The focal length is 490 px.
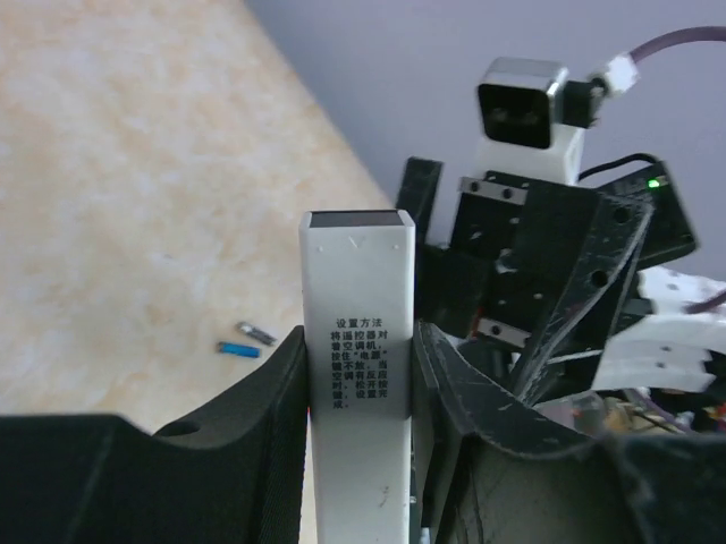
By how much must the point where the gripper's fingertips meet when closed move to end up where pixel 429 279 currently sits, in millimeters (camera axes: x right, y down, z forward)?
(39, -15, 151)

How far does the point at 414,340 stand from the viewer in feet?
0.44

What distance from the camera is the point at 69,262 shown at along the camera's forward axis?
37.6cm

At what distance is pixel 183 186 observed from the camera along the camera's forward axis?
48.4cm

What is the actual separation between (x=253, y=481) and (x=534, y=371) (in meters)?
0.17

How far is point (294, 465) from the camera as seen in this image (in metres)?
0.10

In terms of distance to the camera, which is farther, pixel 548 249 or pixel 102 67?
pixel 102 67

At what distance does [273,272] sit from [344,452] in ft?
1.33

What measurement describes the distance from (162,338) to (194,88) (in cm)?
28.8

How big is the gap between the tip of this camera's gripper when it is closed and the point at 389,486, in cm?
4.7

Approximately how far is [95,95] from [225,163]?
13.8cm

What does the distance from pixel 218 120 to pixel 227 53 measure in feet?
0.37

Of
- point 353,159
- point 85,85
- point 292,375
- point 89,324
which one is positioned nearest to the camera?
point 292,375

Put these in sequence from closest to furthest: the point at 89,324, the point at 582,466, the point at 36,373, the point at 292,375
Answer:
the point at 582,466
the point at 292,375
the point at 36,373
the point at 89,324

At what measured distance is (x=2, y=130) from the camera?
1.219 ft

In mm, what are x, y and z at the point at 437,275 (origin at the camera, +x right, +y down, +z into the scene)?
(45, 2, 297)

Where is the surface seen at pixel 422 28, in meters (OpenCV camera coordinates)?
(0.082, -0.335, 0.672)

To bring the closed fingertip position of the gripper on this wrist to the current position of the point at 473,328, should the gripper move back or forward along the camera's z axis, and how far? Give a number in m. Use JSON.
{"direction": "forward", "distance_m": 0.139}

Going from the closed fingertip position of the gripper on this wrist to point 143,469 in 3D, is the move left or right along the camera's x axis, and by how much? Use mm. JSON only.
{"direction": "left", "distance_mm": 19}

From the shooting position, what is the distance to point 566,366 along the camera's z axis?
25.5 centimetres

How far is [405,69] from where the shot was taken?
2.332 feet

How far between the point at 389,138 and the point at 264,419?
0.73m

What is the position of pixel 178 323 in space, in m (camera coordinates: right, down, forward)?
(-0.161, 0.045, 0.429)

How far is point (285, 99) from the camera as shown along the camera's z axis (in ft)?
2.18

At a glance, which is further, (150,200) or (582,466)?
(150,200)

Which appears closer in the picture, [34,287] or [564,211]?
[564,211]

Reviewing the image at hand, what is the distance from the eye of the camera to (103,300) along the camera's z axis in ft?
1.27
